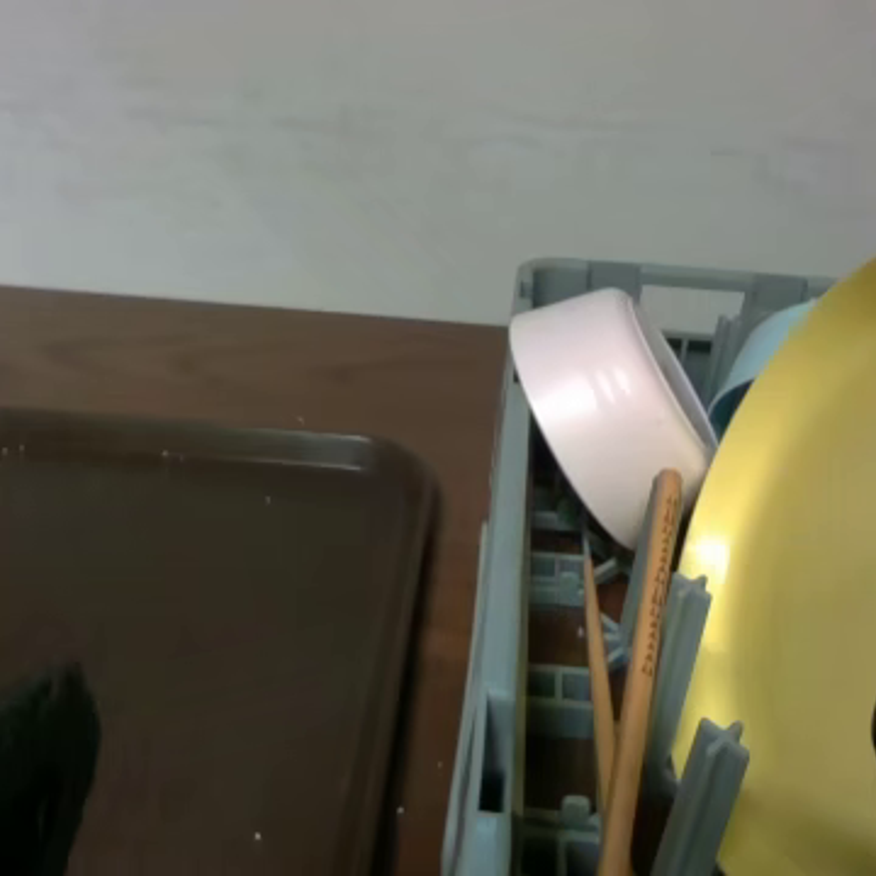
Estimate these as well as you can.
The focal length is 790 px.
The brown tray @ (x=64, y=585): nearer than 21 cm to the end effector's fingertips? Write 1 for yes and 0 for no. 0
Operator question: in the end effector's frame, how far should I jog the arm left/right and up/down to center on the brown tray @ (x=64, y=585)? left: 17.8 cm; down: 13.1 cm
